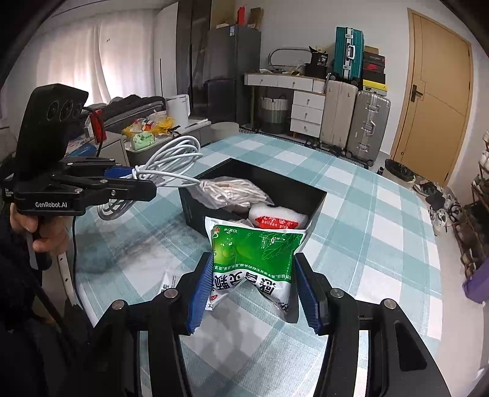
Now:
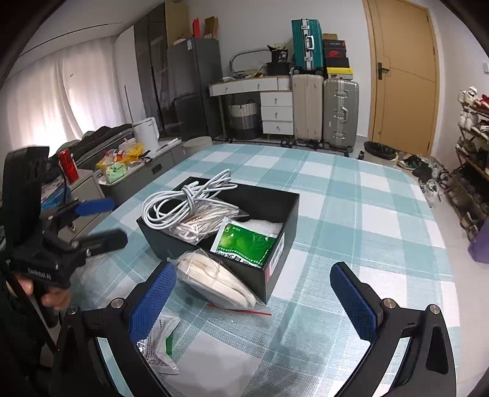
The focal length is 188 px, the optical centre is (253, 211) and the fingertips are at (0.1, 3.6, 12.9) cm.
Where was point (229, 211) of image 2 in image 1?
[259, 194]
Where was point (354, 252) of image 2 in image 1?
[362, 252]
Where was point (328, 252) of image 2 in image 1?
[339, 247]
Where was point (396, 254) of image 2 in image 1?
[396, 262]
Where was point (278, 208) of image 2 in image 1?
[305, 202]
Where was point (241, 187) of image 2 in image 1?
[274, 175]
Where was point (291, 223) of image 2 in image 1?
[315, 216]
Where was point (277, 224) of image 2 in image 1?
[302, 215]
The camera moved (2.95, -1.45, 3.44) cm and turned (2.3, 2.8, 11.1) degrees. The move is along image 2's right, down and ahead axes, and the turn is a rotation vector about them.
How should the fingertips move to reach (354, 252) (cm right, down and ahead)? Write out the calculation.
In image 1: (362, 252)
Lens distortion: too large to triangulate
Depth by eye ≈ 23.1 cm
Right of the camera ≈ 14.1 cm
Down from the camera ≈ 5.7 cm
Offset = (right, down, depth) − fingertips = (14.1, 5.7, 23.1) − (0.1, 3.6, 12.9) = (14.0, 2.1, 10.2) cm
Between the fingers? no
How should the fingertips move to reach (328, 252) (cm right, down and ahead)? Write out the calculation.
In image 1: (339, 247)
Lens distortion: too large to triangulate
Depth by eye ≈ 23.8 cm
Right of the camera ≈ 10.2 cm
Down from the camera ≈ 5.6 cm
Offset = (right, down, depth) − fingertips = (10.2, 5.6, 23.8) − (0.1, 3.6, 12.9) = (10.1, 2.0, 10.9) cm
Between the fingers? no
